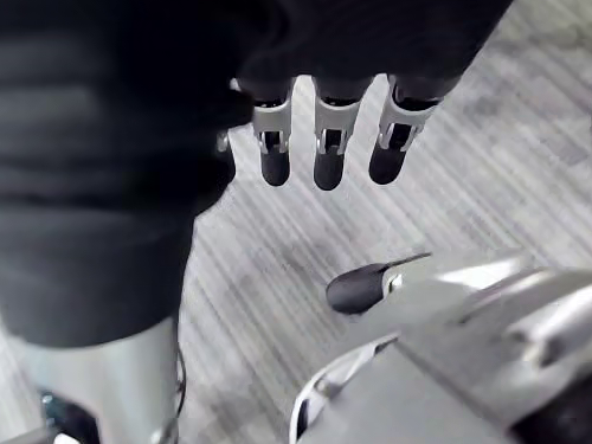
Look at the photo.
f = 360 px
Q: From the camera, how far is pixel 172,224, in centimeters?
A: 6.2 cm.
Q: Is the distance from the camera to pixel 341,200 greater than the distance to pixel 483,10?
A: Yes.
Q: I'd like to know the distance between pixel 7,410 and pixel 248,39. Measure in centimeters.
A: 86.6 cm.
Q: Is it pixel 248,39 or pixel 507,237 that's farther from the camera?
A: Pixel 507,237.
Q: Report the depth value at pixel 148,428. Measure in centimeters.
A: 9.6 cm.
